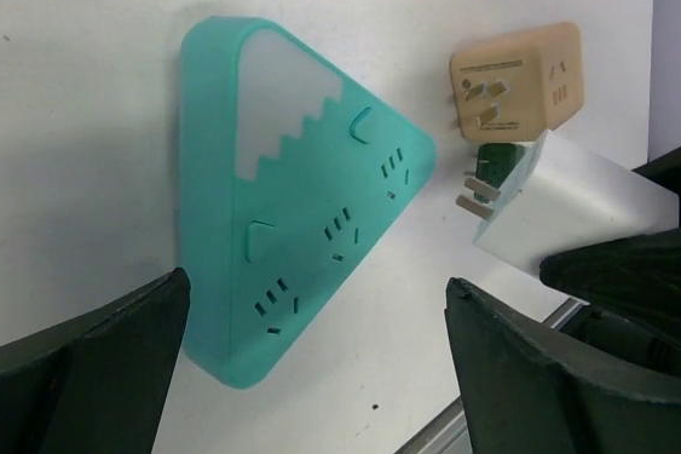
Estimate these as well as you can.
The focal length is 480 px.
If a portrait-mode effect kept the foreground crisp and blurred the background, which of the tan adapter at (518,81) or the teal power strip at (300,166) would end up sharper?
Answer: the teal power strip
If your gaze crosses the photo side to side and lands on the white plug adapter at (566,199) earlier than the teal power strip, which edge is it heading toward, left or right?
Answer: left
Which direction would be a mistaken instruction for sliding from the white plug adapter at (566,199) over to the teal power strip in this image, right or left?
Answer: right
